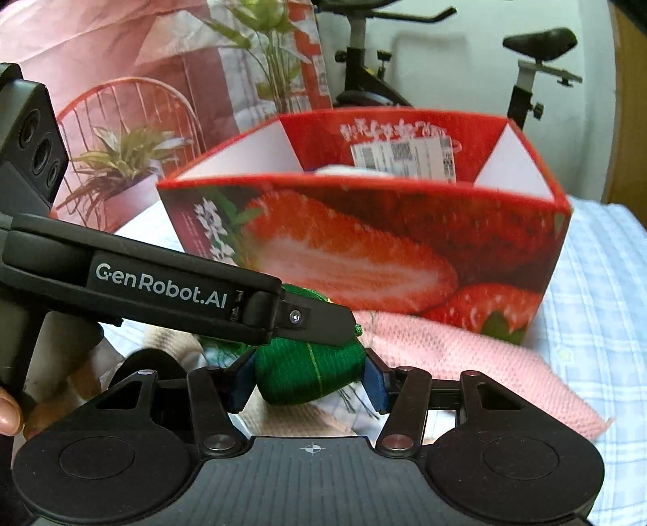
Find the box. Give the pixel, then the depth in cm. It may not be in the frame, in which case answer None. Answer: (364, 251), 18.1 centimetres
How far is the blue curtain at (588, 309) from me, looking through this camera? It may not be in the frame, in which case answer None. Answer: None
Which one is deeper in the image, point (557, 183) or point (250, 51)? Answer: Probably point (250, 51).
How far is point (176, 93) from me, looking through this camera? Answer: Maybe 54.4 centimetres.
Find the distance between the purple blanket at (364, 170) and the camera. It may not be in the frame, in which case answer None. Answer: None
